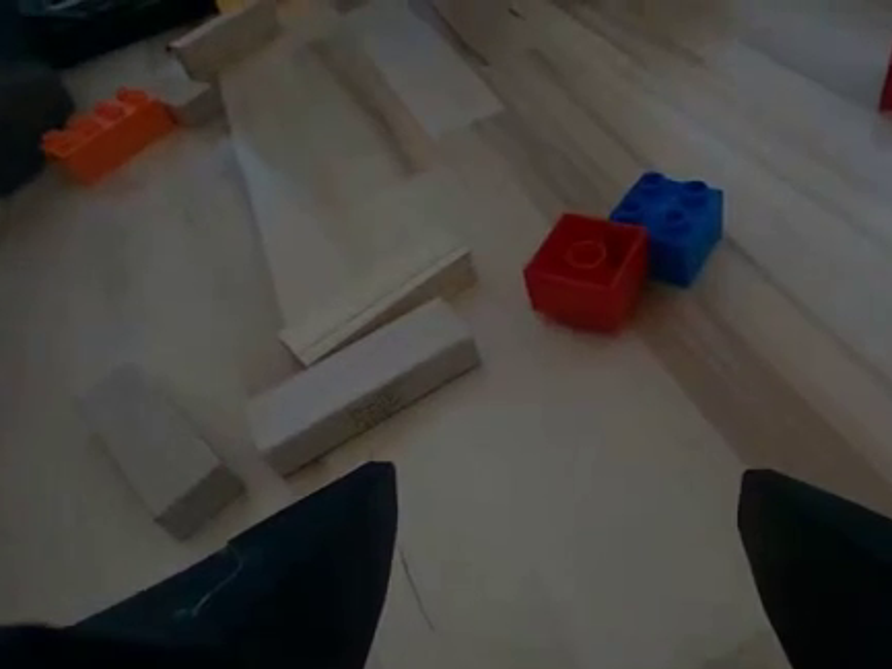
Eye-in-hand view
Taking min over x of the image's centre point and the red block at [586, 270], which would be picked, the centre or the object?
the centre
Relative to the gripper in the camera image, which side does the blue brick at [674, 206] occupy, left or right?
right
